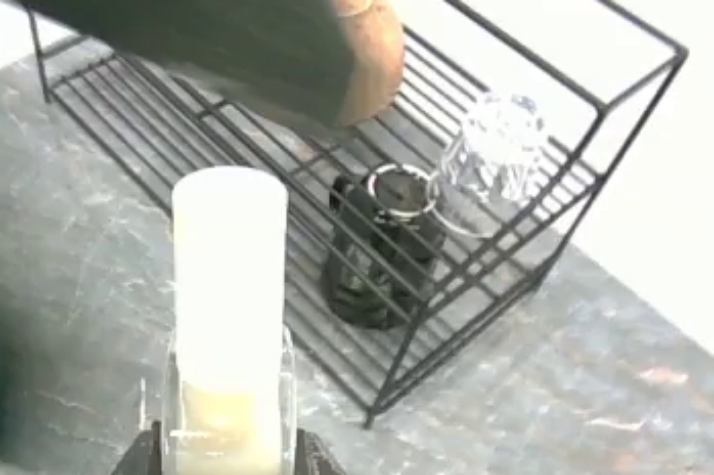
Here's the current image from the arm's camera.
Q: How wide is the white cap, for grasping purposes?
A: around 0.6 in
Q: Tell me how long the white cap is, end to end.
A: around 1.3 in
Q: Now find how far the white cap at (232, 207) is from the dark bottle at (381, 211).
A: around 17.6 in
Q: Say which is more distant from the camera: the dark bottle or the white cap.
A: the dark bottle
